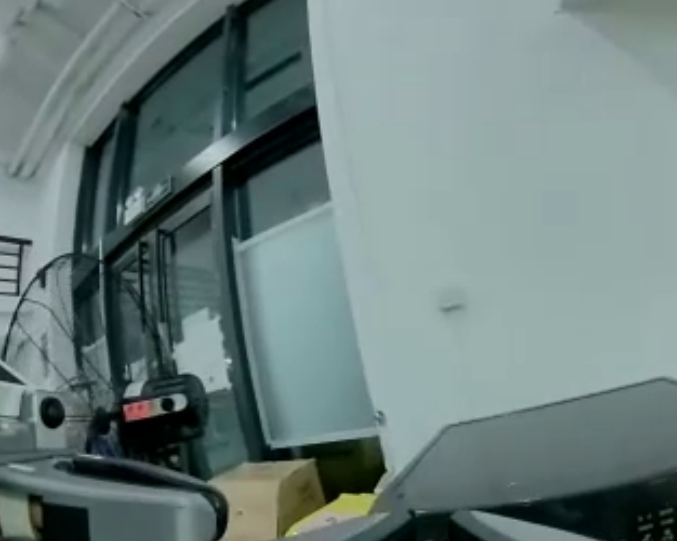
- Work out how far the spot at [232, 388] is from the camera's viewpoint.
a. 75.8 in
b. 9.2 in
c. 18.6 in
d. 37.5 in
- a.
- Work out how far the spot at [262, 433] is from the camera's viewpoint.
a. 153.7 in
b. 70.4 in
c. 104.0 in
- b.
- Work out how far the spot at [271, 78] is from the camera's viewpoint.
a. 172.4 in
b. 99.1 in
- b.
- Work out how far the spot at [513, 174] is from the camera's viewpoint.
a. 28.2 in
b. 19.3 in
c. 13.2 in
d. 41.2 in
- d.
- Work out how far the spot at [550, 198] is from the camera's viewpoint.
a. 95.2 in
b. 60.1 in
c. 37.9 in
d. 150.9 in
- c.
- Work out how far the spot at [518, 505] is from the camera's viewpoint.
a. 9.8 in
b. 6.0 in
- a.
